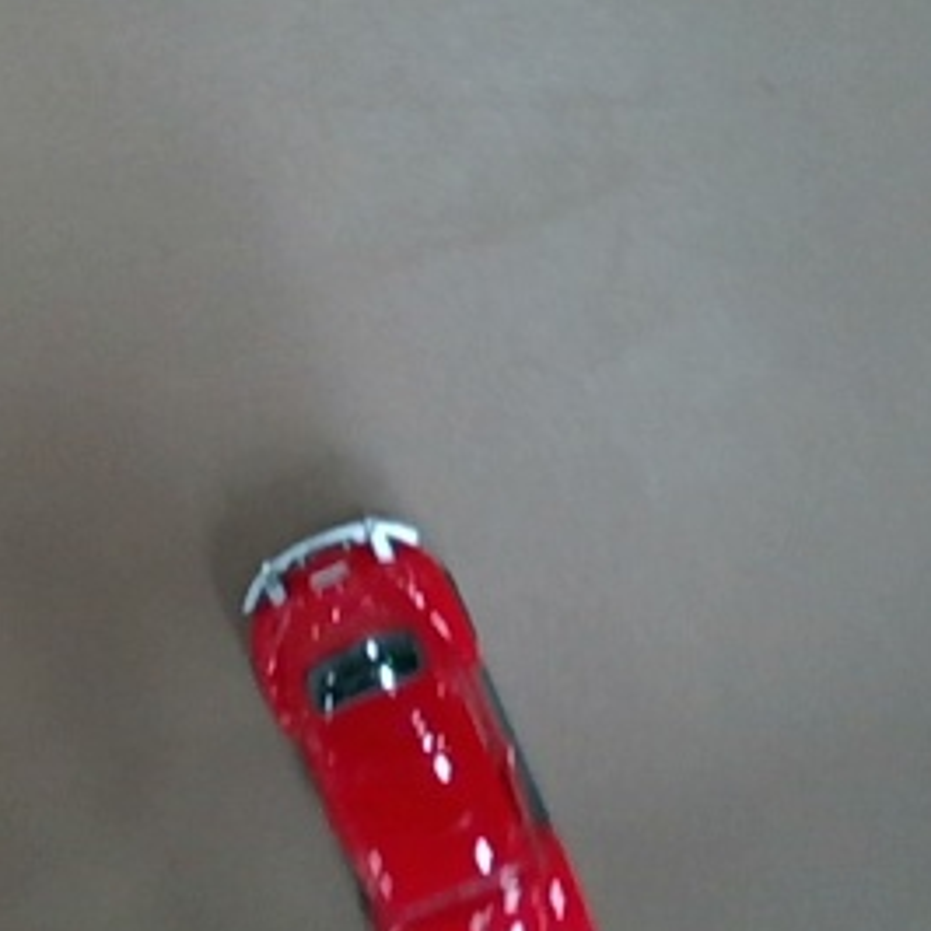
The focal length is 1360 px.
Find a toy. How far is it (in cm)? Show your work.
Pixel: (365, 642)
Edges: (327, 813), (511, 737)
Span in pixels = √((511 − 327)² + (813 − 737)²) = 199 px
True span ≈ 3.8 cm
Depth = focal length × true span / span in pixels = 1360 × 3.8 / 199 = 26.0 cm
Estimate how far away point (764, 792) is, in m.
0.291
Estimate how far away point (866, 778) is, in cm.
29.0
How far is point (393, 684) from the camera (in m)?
0.251
